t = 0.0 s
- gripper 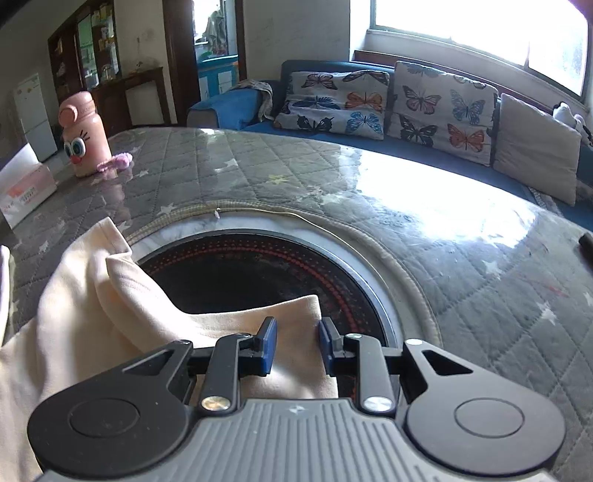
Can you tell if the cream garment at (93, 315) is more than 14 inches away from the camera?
no
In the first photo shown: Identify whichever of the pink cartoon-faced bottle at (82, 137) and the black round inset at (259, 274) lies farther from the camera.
the pink cartoon-faced bottle
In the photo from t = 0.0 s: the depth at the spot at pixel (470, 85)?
40.9 inches
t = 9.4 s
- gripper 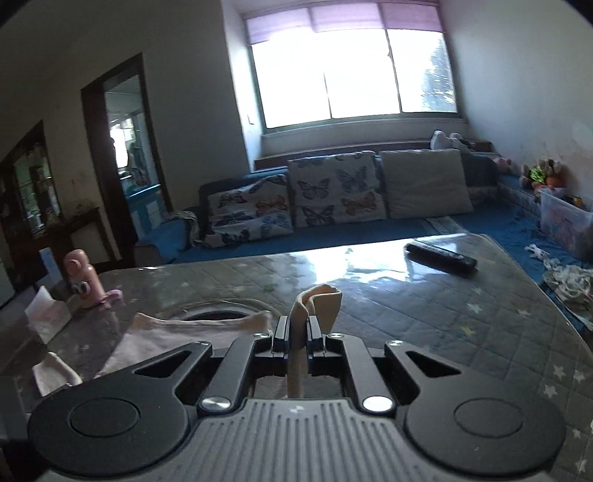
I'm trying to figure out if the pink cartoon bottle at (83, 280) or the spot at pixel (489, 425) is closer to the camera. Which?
the spot at pixel (489, 425)
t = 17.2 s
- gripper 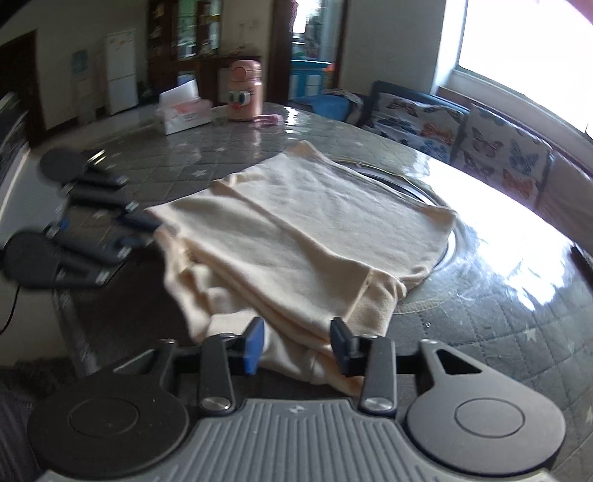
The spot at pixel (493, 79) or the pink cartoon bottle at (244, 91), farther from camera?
the spot at pixel (493, 79)
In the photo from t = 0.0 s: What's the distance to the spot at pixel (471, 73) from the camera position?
58.7 inches
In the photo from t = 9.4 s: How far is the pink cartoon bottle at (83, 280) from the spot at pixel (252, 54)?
106.8 inches
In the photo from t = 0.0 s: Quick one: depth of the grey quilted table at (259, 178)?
12.5 inches
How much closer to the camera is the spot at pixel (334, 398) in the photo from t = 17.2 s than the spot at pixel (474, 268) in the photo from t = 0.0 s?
1.6 inches
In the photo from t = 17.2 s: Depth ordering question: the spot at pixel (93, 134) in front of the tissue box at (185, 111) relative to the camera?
no
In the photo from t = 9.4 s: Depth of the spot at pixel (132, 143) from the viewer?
139.3 inches
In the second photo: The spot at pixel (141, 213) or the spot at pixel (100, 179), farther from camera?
the spot at pixel (141, 213)
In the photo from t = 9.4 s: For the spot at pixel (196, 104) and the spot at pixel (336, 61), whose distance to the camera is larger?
the spot at pixel (336, 61)
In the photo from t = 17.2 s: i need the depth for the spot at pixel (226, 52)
98.5 inches
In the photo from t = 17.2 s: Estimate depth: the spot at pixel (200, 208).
11.0 inches
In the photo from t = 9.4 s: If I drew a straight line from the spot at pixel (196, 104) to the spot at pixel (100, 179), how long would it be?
52.5 inches
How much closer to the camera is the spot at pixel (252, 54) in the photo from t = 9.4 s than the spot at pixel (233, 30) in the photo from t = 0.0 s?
30.5 inches
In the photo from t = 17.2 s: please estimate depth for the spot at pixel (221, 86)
112.9 inches
